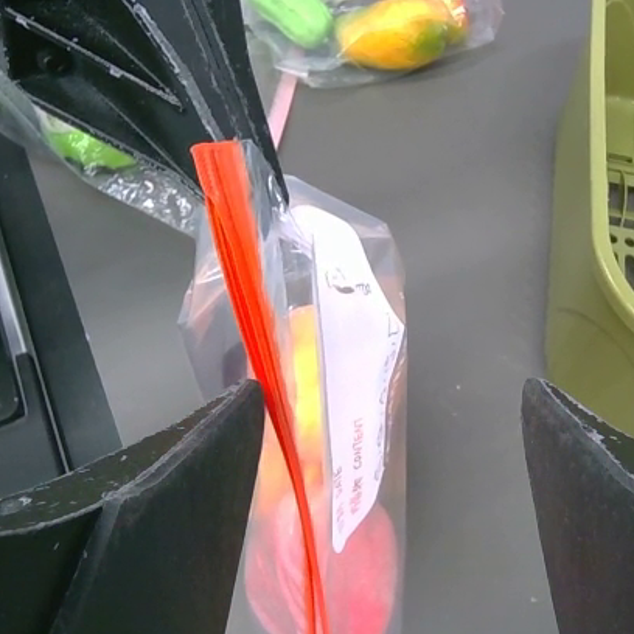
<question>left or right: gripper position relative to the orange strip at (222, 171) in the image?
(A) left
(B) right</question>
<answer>(B)</answer>
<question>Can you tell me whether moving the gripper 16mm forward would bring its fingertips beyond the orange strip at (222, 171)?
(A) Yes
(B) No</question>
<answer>(B)</answer>
